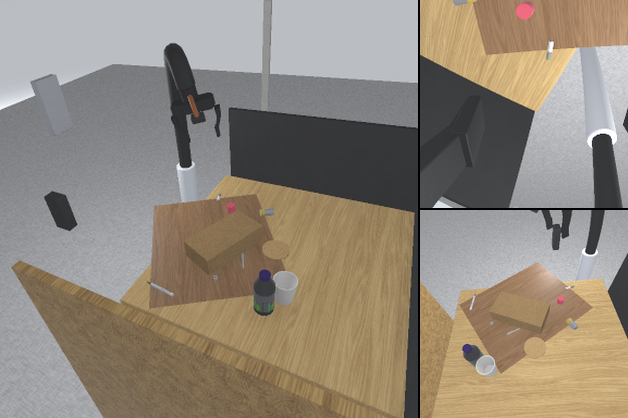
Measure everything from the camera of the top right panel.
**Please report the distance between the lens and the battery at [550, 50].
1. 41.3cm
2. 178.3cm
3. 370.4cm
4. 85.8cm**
1.

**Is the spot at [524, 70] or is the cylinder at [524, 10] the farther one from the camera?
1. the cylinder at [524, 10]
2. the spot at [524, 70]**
2.

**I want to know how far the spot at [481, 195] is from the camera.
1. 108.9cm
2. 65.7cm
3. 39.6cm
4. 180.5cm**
3.

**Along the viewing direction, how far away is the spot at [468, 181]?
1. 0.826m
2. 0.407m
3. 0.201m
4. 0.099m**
2.

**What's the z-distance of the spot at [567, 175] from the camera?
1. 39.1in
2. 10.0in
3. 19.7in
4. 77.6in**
4.

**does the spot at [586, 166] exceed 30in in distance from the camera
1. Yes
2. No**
1.

